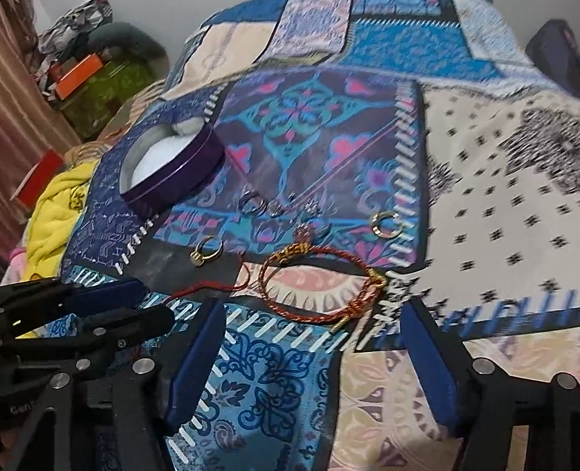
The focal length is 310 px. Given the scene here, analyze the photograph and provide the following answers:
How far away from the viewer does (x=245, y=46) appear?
1.868ft

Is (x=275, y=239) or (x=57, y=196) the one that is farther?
(x=57, y=196)

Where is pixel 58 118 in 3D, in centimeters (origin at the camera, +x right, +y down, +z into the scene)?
(-142.6, -69.1, 138.5)

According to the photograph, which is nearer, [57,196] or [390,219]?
[390,219]

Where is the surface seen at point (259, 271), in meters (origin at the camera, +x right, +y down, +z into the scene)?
(-0.019, 0.022, 0.189)

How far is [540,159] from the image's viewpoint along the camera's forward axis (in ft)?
0.423

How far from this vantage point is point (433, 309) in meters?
0.122

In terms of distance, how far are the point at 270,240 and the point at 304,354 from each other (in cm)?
8.0

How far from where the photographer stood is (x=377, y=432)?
4.31 inches

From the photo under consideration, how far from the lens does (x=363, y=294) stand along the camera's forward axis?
0.163m

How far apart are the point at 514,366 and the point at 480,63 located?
1.569ft

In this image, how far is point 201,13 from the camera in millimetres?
1255

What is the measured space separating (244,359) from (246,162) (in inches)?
6.27

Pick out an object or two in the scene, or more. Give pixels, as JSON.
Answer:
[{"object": "braided red-and-gold bracelet", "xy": [319, 281]}]

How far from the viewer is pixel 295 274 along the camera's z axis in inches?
7.13

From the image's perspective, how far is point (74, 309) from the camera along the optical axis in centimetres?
16.0

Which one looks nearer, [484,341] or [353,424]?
[484,341]

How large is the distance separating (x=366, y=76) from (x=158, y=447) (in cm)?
32.3
